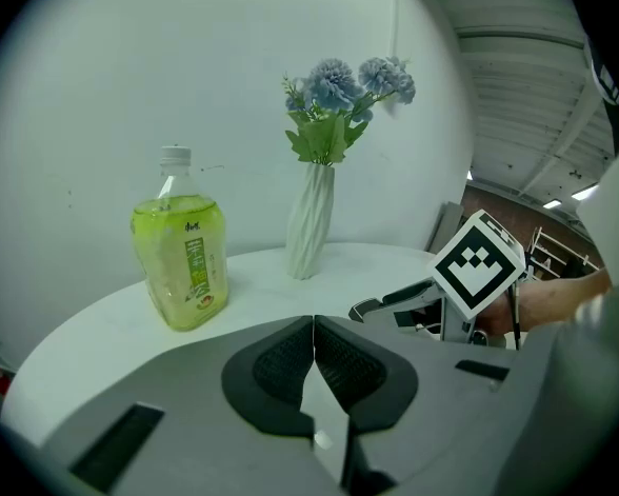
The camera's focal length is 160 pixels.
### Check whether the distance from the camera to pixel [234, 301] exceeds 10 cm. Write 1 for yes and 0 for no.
1

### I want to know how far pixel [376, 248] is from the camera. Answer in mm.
558 mm

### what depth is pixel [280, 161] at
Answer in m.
0.327 m

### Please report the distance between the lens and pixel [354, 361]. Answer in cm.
7.0 cm

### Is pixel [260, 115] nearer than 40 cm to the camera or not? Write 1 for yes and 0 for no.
1

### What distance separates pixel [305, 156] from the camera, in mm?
241 mm

